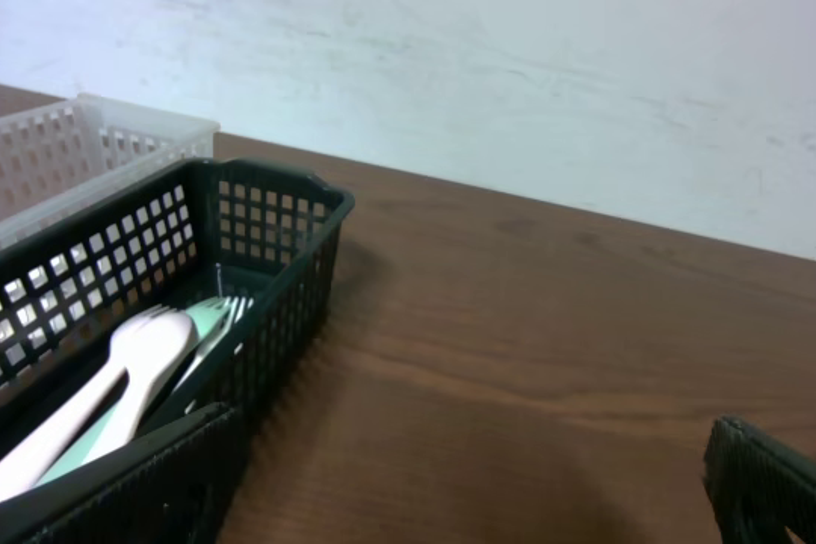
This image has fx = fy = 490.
Prompt: What's the sideways correction so the jaws line up with the white plastic fork seen at 24,466?
Response: Left by 8.0 inches.

Prompt: by how far is the white plastic fork seen at 24,466 above or below the gripper axis in the wrist cam image
Response: Down by 4.0 inches.

Prompt: Along the approach axis only, how far from the fingertips to the black basket seen at 222,228?
Response: 10.7 inches.

Prompt: How far does the hand have to reach forward to get level with the white plastic fork seen at 24,466?
Response: 3.6 inches.

Prompt: How far left or right should I steer the arm to line up with the black basket seen at 222,228?
Response: Left by 7.4 inches.

